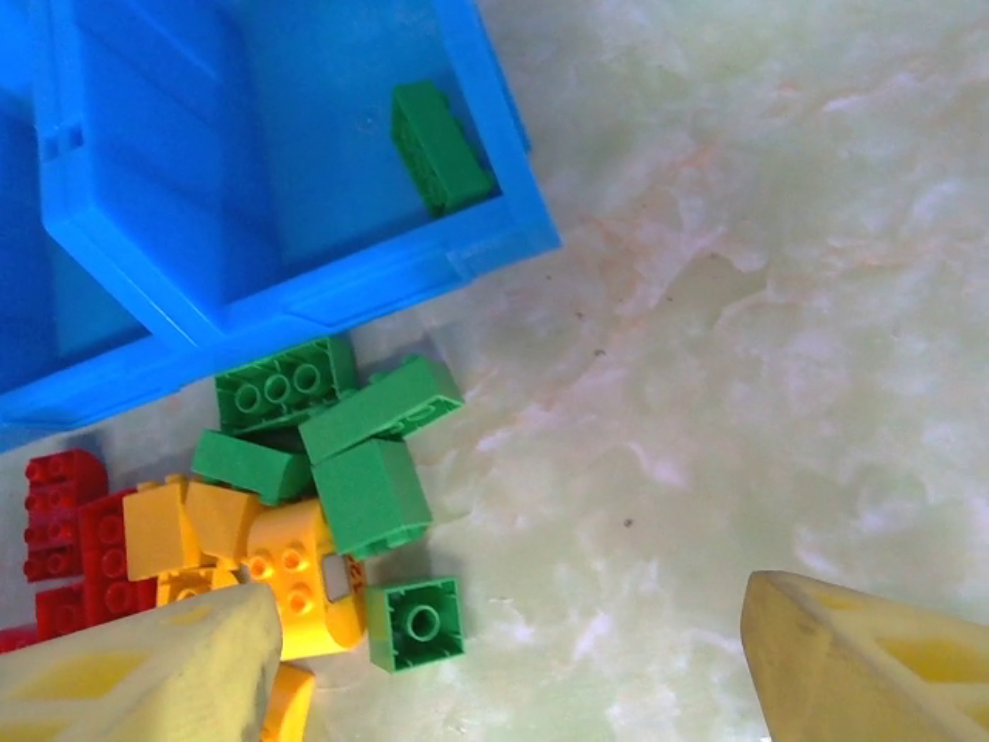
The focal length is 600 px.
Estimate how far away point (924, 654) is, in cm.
7.0
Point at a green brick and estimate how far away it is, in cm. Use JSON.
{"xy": [410, 398], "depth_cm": 24.5}
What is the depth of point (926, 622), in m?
0.071
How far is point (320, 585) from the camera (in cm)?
23.6
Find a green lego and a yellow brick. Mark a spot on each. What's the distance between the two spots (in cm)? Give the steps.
Green lego: pixel (413, 617), depth ≈ 24.8 cm
Yellow brick: pixel (289, 540), depth ≈ 24.2 cm
Offset across the image ≈ 5.9 cm
Depth offset = 24.8 - 24.2 = 0.6 cm
Straight-line distance = √(offset across the image² + depth offset²) = √(5.9² + 0.6²) = 5.9 cm
